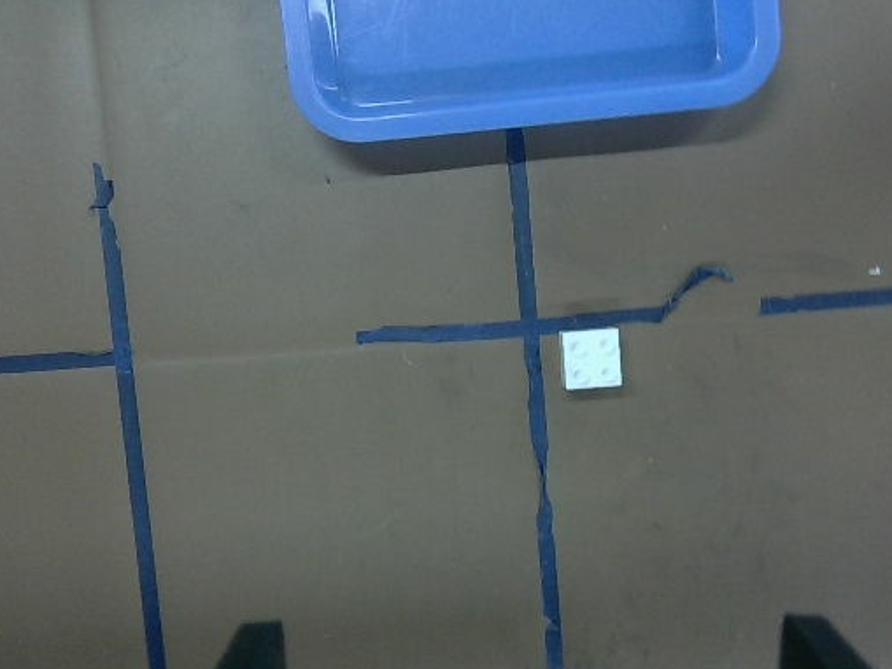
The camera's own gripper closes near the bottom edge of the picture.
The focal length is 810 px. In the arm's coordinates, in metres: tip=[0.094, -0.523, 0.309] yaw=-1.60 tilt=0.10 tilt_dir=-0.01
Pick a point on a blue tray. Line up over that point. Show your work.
Blue tray: at (426, 28)
Spot straight below the gripper: (492, 445)
Offset right in the picture: about -0.034 m
Offset up in the picture: about 0.241 m
Picture right, in the arm's axes = (cos(yaw), sin(yaw)) = (cos(-1.60), sin(-1.60)) = (-0.029, -1.000)
Picture up, in the arm's axes = (-sin(yaw), cos(yaw)) = (1.000, -0.029)
Move = offset right * picture right + offset up * picture up = -0.034 * (-0.029, -1.000) + 0.241 * (1.000, -0.029) = (0.242, 0.027) m
Goal = tip + move = (0.094, -0.523) + (0.242, 0.027) = (0.336, -0.496) m
Length of the move = sqrt(0.242^2 + 0.027^2) = 0.244 m
Lined up before moving (within 0.02 m)? 0.244 >= 0.02, so no
